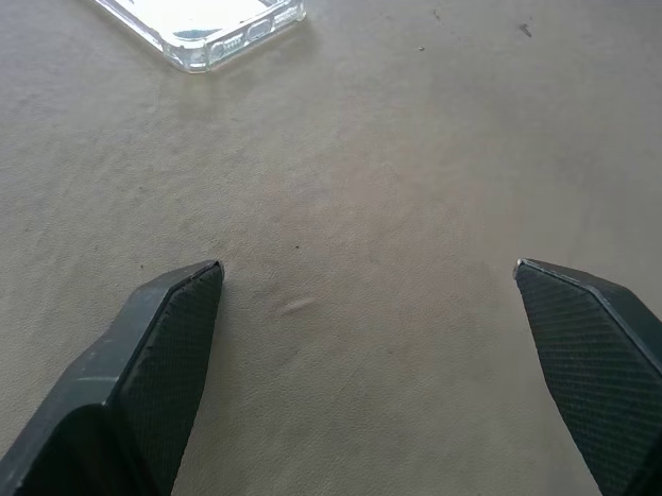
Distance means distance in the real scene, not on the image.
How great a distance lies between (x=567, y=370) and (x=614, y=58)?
0.177 metres

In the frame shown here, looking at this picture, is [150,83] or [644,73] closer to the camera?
[150,83]

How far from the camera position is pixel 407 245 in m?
0.117

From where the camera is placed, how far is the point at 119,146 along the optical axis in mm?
114

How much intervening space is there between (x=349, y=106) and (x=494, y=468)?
111 mm

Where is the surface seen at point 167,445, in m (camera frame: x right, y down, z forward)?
(-0.028, 0.034, 0.072)

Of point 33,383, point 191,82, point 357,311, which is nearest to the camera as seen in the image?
point 33,383

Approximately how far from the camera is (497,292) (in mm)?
113

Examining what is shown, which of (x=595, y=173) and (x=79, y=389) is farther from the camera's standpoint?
(x=595, y=173)

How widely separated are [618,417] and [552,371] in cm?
2.7

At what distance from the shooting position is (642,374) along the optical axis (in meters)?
0.060

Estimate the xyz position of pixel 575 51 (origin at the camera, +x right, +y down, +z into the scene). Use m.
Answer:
(0.110, -0.089, 0.187)

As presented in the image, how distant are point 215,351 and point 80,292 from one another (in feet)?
0.108

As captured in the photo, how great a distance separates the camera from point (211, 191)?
0.369 ft

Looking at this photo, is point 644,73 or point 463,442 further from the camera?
point 644,73

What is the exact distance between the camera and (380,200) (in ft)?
0.402

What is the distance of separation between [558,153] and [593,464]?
111mm

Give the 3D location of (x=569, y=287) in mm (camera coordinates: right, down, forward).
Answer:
(46, 8, 80)

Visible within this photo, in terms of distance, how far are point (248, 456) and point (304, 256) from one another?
0.048 metres

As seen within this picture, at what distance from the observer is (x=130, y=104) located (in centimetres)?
12.1

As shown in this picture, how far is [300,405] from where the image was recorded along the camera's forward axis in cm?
9.1

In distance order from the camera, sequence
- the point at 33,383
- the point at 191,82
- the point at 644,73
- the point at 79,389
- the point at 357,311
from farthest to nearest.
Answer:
the point at 644,73 → the point at 191,82 → the point at 357,311 → the point at 33,383 → the point at 79,389

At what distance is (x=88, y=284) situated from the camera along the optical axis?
0.308 feet
